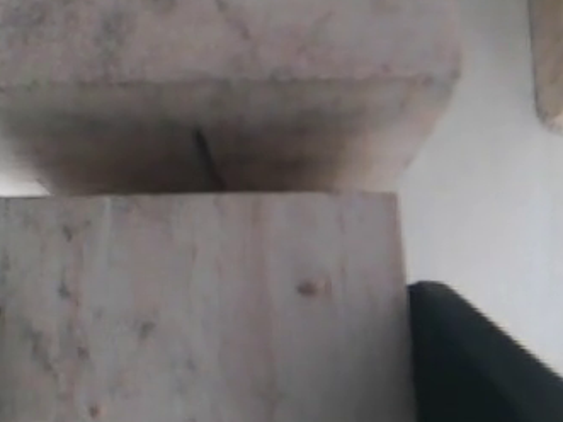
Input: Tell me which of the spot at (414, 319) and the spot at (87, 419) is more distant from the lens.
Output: The spot at (414, 319)
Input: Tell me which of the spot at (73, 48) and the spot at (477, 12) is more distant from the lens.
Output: The spot at (477, 12)
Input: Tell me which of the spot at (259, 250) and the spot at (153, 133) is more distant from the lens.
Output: The spot at (153, 133)
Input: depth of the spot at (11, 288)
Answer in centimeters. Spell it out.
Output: Ten centimetres
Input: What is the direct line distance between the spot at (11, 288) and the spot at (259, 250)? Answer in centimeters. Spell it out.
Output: Three centimetres
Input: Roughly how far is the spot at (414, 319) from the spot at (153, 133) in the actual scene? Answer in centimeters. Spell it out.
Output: Four centimetres
